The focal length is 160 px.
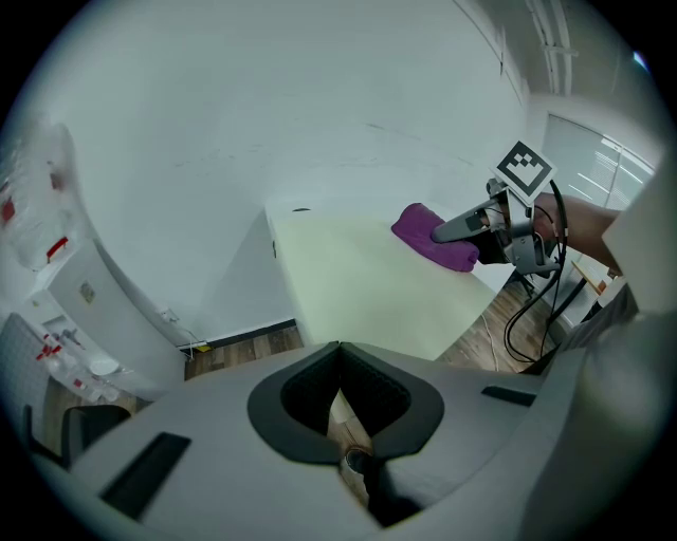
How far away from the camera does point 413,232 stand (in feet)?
0.84

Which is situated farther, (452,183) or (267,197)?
(452,183)

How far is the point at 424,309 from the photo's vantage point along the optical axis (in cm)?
15.4

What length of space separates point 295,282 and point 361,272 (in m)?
0.07

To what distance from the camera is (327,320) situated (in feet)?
0.45

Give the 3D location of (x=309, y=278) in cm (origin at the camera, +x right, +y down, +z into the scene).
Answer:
(-3.1, 1.0, 16.3)

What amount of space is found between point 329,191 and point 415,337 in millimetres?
610

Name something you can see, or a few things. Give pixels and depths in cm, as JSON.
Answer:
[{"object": "board", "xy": [370, 286], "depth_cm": 16.7}, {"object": "cloth", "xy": [417, 223], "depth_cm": 25.0}]

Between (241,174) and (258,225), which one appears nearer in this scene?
(241,174)

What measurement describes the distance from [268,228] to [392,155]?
0.63m

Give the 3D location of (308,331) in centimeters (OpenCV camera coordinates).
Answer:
(-2.6, 5.3, 13.0)

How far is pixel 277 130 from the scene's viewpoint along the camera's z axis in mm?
395

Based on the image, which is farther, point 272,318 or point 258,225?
point 272,318

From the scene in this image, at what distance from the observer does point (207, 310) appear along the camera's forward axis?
0.66 metres

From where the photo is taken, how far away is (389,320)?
0.471 ft

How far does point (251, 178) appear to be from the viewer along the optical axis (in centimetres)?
45.1

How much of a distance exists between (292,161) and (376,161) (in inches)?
13.83

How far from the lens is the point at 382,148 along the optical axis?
57.2cm
